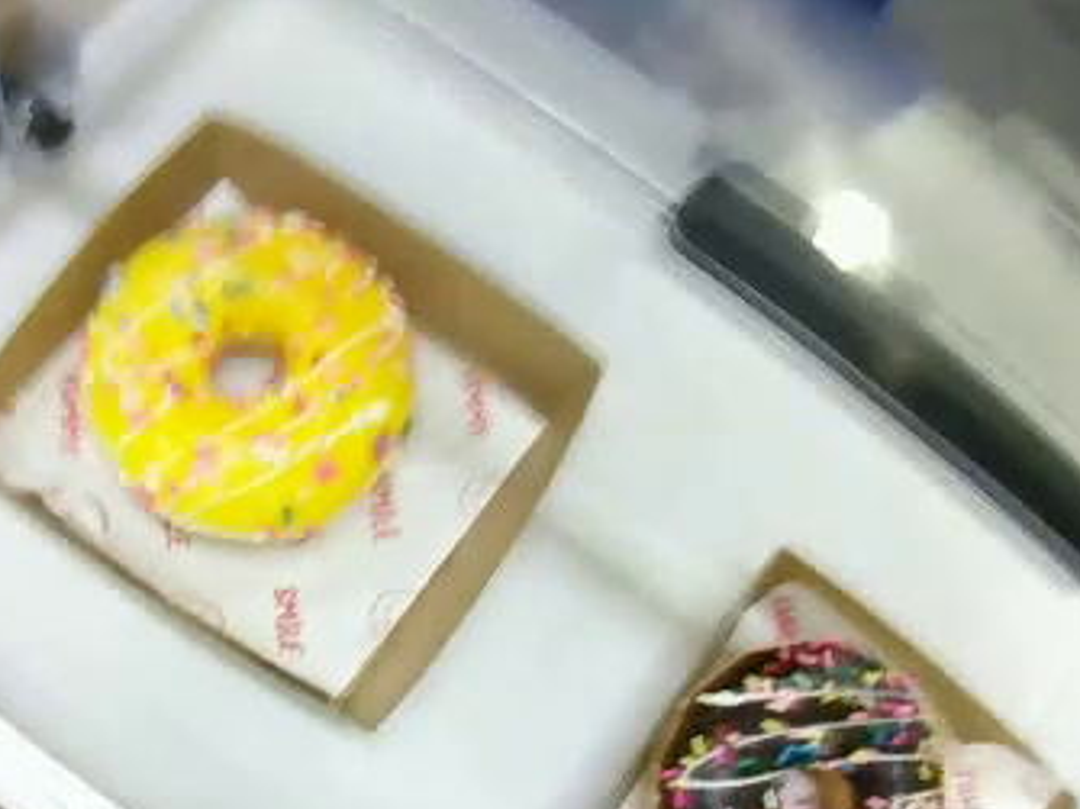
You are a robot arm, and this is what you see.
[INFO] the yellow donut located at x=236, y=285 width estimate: 89 mm
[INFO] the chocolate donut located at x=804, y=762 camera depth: 308 mm
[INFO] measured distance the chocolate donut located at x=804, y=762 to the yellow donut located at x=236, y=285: 208 mm
